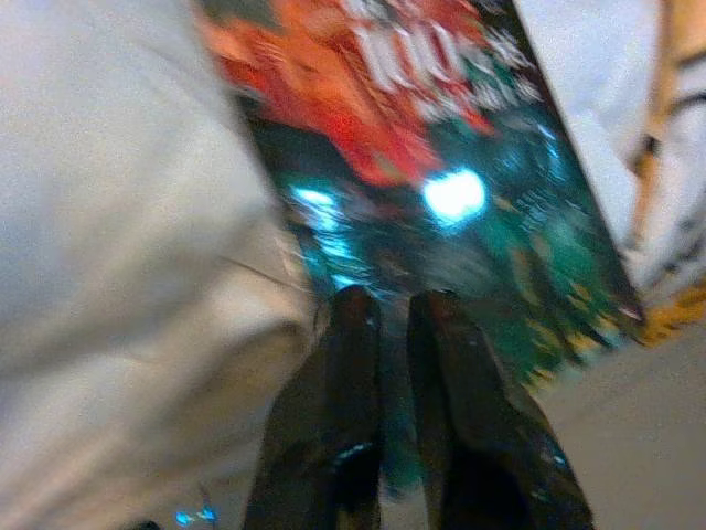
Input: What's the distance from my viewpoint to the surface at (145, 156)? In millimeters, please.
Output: 122
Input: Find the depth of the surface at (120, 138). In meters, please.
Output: 0.119
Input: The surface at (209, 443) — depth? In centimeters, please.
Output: 14.7
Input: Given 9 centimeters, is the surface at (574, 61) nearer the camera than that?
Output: no
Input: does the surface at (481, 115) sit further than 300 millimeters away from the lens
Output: no
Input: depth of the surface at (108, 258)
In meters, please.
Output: 0.120
